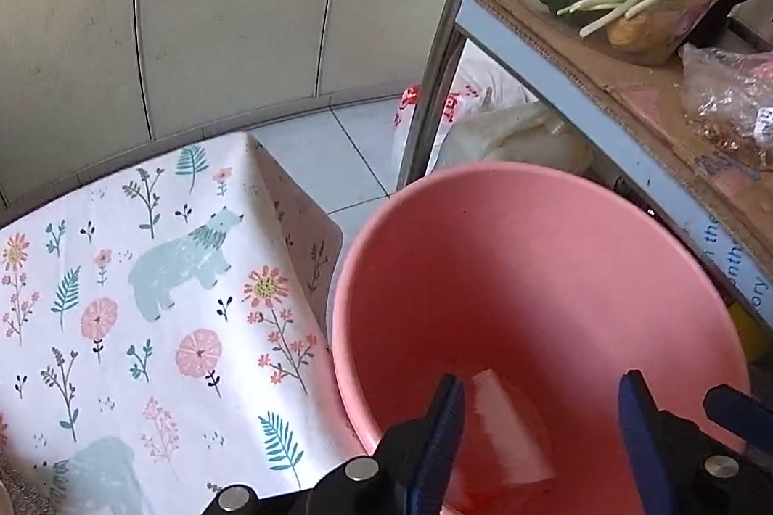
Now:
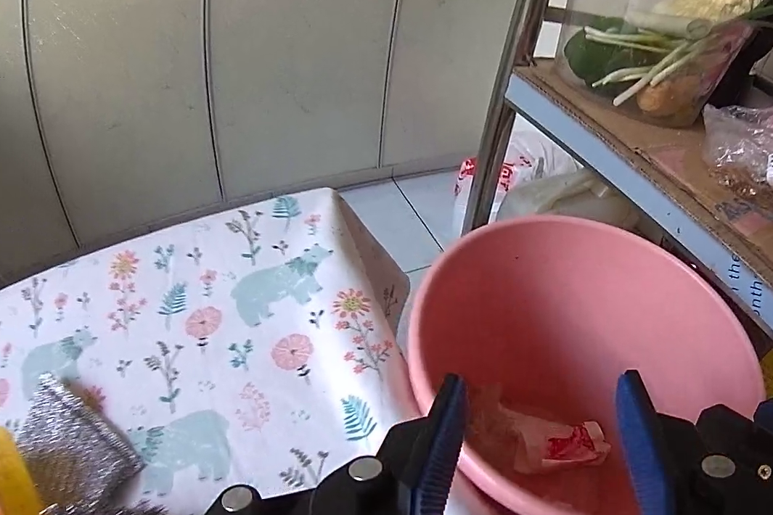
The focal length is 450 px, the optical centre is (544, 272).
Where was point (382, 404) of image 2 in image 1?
[308, 423]
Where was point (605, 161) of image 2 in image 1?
[569, 98]
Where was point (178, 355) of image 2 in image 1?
[73, 365]
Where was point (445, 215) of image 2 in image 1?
[384, 147]
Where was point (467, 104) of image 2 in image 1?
[412, 28]
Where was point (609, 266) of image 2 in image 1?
[572, 223]
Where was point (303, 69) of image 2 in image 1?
out of view
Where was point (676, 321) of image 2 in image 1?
[647, 289]
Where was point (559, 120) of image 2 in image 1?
[517, 49]
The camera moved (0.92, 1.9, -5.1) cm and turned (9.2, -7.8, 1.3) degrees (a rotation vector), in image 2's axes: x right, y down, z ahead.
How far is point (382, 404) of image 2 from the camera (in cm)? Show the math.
In image 1: (308, 423)
Lens distortion: too large to triangulate
Estimated depth ~ 19.2 cm
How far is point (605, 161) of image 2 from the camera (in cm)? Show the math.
In image 1: (569, 98)
Lens distortion: too large to triangulate
Estimated depth ~ 42.8 cm
